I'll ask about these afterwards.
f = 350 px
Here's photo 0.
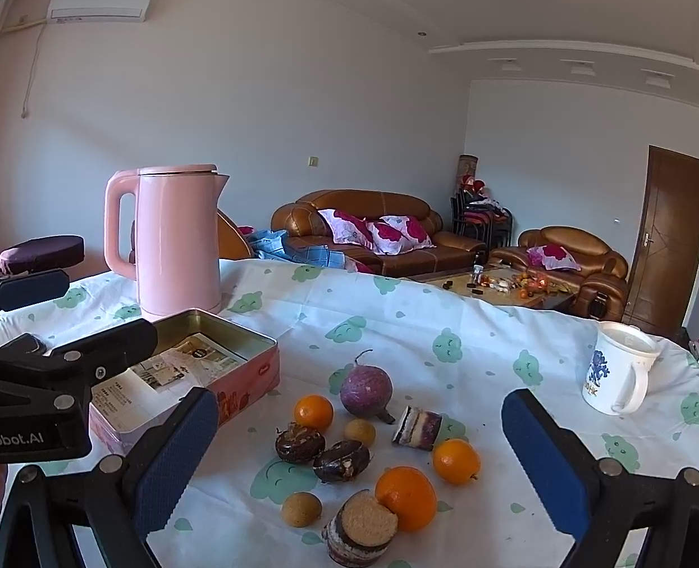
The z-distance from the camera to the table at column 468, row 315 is 0.49 meters.
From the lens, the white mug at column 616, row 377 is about 0.31 meters away.
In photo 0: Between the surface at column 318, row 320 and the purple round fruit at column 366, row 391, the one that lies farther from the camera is the surface at column 318, row 320.
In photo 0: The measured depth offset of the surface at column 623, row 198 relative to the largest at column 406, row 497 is 2.83 meters.
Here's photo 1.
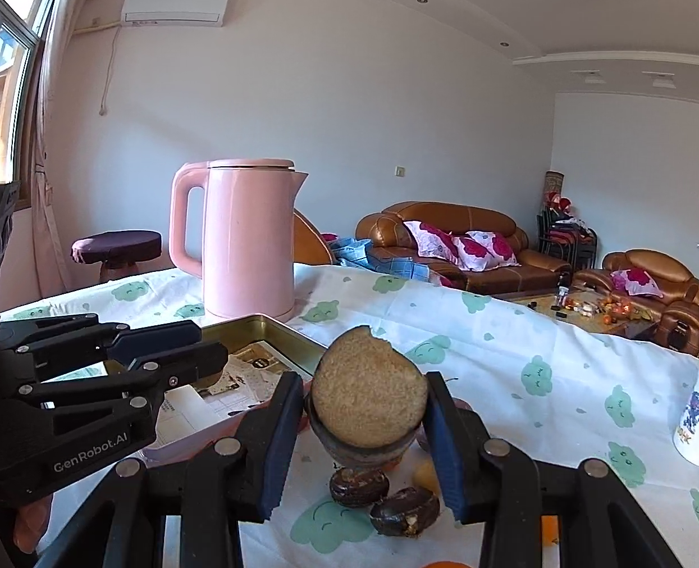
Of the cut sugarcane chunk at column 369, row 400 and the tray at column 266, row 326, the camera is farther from the tray.
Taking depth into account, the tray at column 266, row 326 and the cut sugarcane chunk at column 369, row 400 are 0.32 meters apart.
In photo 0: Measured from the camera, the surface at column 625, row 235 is 3.06 meters away.
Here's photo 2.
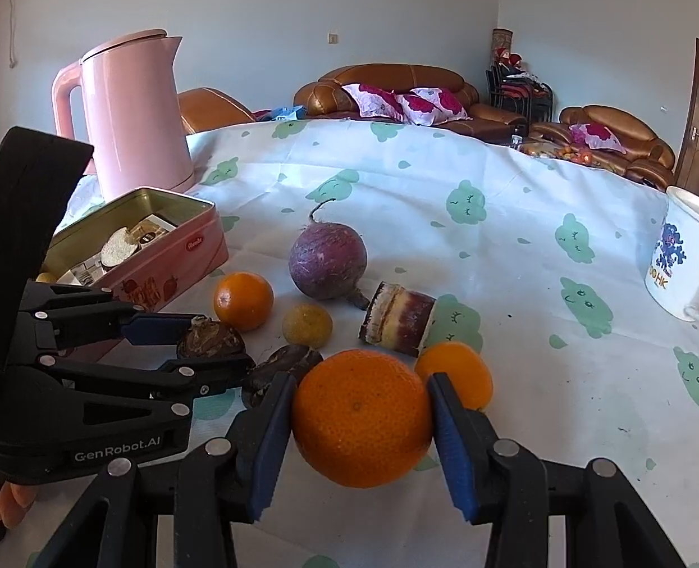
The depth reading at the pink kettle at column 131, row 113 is 0.32 meters.
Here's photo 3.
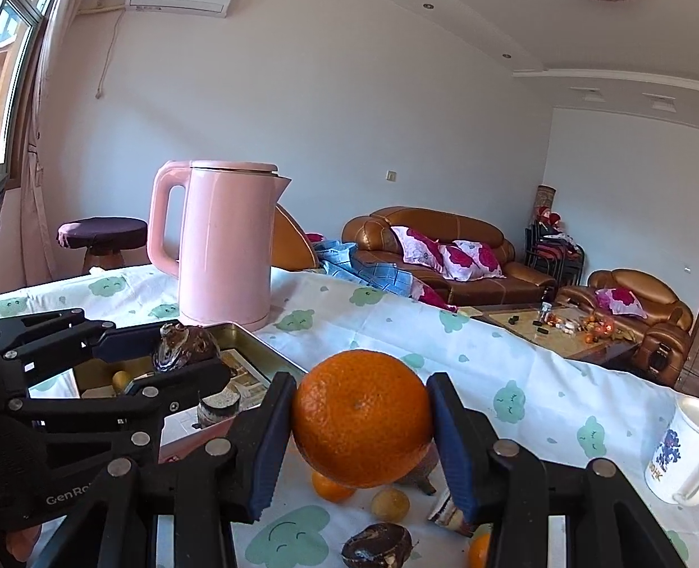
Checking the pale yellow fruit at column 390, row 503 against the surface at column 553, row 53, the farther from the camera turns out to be the surface at column 553, row 53.
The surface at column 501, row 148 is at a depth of 3.57 meters.
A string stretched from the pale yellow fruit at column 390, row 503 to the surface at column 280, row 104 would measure 2.70 meters.
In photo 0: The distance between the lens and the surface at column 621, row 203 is 3.05 meters.
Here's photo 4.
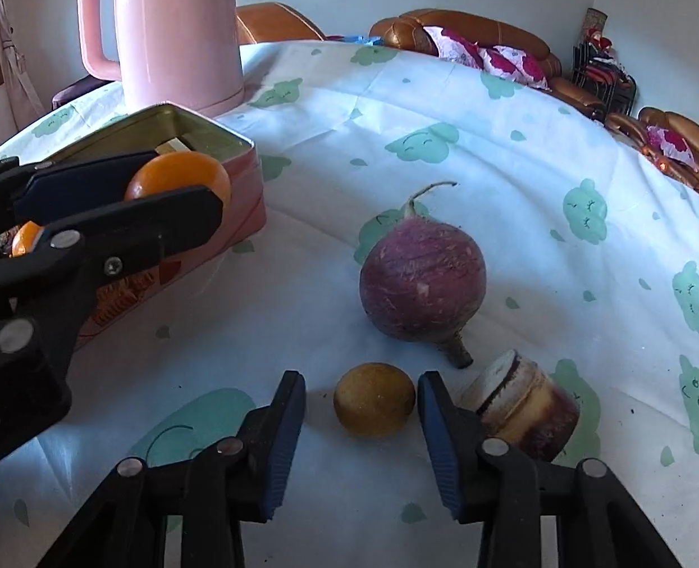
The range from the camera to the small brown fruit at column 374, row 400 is 0.10 meters.
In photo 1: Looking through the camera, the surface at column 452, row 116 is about 3.09 meters away.
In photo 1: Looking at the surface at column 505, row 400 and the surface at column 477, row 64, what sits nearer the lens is the surface at column 505, row 400.
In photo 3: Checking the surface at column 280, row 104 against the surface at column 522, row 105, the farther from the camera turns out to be the surface at column 522, row 105.
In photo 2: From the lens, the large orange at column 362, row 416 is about 0.09 meters away.
